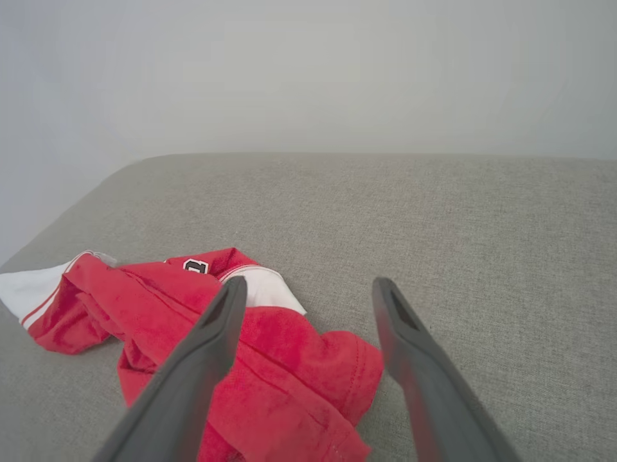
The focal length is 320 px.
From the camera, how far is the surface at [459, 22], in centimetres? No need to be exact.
41 cm
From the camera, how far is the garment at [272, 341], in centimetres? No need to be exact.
19 cm
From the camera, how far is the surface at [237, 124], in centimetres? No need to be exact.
68 cm
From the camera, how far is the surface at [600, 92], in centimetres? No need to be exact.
41 cm
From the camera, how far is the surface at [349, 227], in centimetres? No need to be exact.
30 cm
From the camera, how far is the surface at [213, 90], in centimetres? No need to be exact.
64 cm
